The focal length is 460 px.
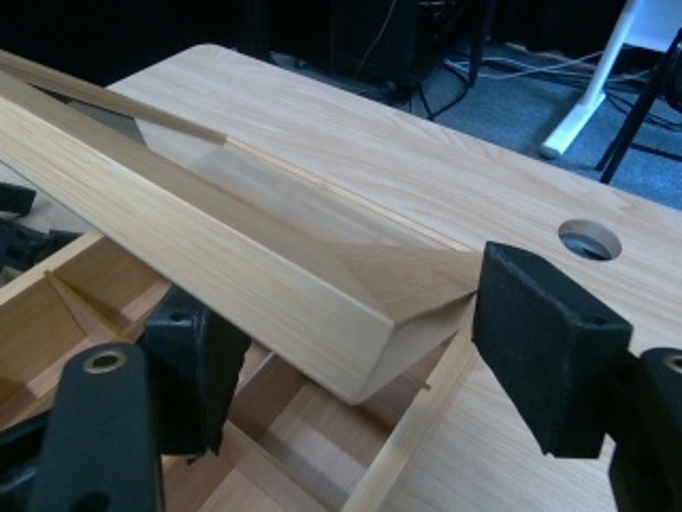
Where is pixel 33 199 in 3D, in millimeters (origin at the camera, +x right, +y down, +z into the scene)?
(-270, -49, 389)

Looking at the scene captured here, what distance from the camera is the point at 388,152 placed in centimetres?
47.0

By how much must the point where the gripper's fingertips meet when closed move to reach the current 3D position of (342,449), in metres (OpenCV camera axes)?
(-0.003, 0.103, 0.150)

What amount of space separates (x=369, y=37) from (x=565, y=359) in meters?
1.58

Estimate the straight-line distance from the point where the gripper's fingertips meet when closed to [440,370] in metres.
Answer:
0.13

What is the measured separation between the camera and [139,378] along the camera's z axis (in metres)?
0.06

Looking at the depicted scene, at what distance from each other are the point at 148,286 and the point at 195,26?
1223 mm

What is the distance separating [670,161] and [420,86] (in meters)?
0.82

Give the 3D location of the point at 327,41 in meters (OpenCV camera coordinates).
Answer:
(-0.049, -0.719, 1.550)

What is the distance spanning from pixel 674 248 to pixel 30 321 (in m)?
0.47

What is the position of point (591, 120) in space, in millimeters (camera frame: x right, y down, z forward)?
(833, -452, 1585)

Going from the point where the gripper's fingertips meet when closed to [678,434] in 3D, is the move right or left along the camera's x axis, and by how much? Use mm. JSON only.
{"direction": "right", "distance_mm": 36}

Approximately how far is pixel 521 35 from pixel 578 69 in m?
0.27

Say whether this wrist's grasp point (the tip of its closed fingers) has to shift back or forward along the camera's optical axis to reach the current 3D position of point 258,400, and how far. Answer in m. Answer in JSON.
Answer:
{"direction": "forward", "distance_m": 0.128}

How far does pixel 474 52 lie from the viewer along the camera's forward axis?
1.54 metres

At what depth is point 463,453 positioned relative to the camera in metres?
0.27

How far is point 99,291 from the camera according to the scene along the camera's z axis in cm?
29.0

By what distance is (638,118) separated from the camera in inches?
41.90

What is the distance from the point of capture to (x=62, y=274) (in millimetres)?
262

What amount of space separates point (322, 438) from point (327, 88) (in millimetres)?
419

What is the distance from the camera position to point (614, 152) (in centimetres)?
110.2

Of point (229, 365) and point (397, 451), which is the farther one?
point (397, 451)

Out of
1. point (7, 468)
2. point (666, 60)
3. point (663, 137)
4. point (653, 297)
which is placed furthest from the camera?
point (663, 137)

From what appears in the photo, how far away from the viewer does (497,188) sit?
1.433ft

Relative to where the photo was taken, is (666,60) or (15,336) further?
(666,60)

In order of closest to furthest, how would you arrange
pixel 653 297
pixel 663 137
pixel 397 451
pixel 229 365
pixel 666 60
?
pixel 229 365 < pixel 397 451 < pixel 653 297 < pixel 666 60 < pixel 663 137

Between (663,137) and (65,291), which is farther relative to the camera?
(663,137)
